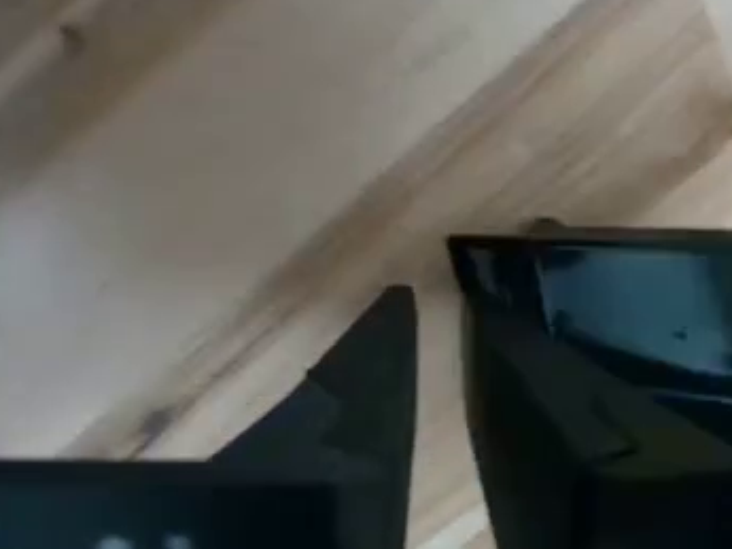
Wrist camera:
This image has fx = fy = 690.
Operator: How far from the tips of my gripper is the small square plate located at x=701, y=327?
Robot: roughly 1.5 in
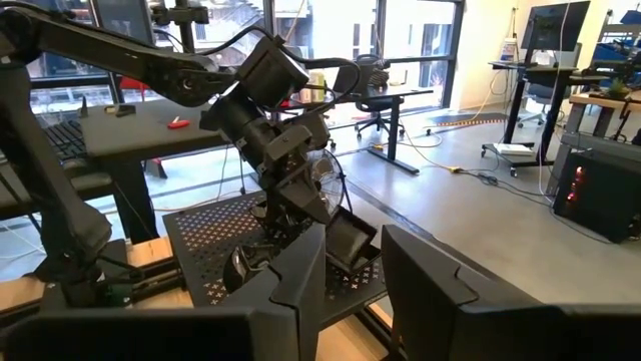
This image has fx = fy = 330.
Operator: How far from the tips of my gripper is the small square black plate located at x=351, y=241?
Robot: roughly 11.5 in
